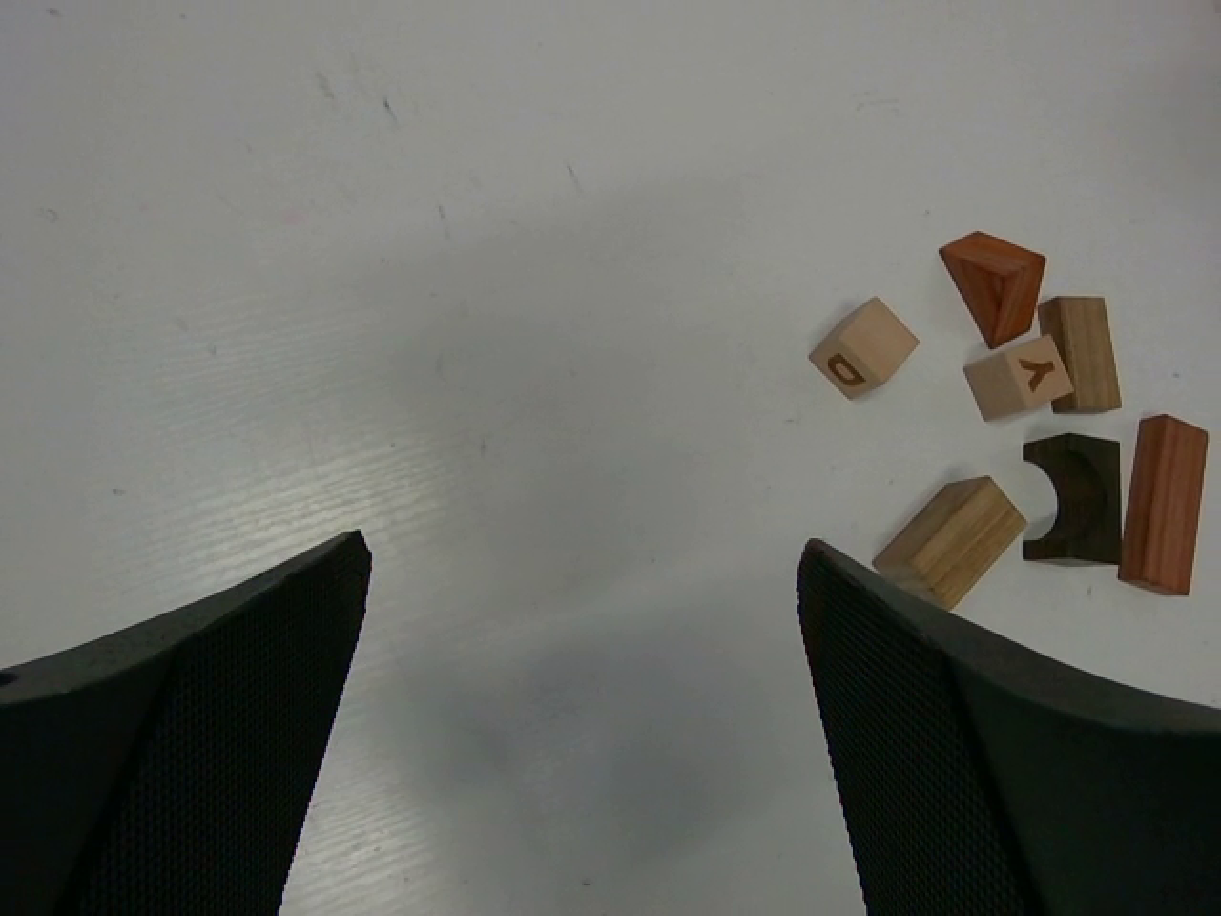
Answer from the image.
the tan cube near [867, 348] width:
4.0 cm
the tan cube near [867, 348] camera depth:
33.2 cm
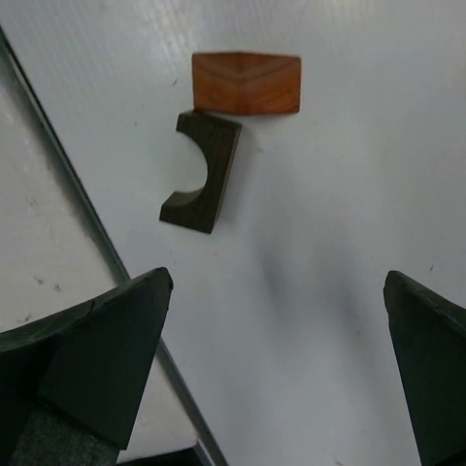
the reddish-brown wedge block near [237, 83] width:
3.3 cm
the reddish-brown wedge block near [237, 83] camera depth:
18.5 cm
